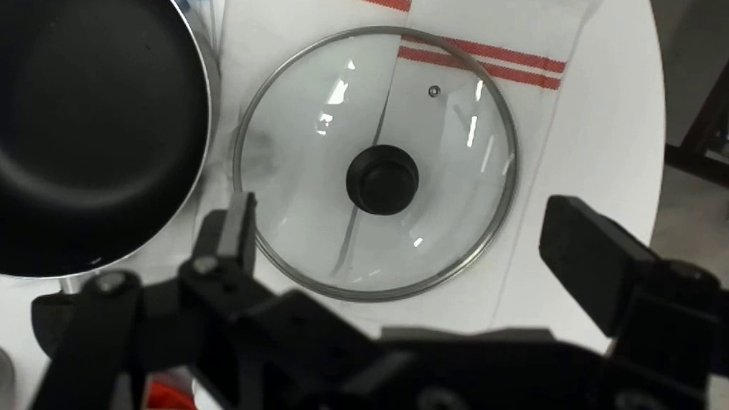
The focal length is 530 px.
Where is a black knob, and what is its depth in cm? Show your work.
Position in the image: (381, 179)
Edges: (346, 174), (417, 184)
Span in the image = √((417 - 346)² + (184 - 174)²) = 72 px
True span ≈ 5.9 cm
Depth = focal length · true span / span in the image = 530 · 5.9 / 72 = 43.4 cm
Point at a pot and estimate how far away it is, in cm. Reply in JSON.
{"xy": [27, 66], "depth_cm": 44.5}
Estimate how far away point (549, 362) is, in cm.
9.1
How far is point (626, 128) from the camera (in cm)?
46.3
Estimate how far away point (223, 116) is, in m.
0.457
